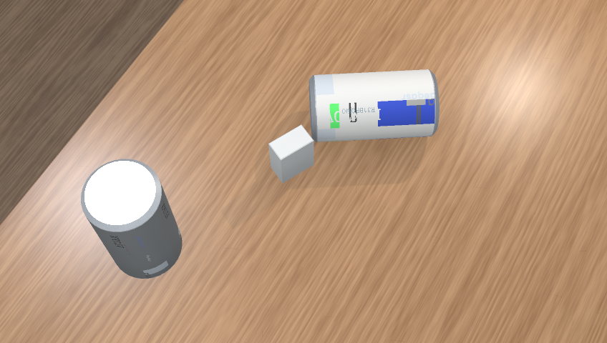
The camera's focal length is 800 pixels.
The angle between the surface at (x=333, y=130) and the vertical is 17 deg.
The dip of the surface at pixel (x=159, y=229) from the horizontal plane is 90 deg.
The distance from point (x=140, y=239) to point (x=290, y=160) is 17 cm.
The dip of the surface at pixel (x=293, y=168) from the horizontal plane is 90 deg.
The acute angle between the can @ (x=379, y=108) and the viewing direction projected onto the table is 89 deg.
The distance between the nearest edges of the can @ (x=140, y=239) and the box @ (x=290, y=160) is 11 cm.
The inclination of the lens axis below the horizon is 63 deg.
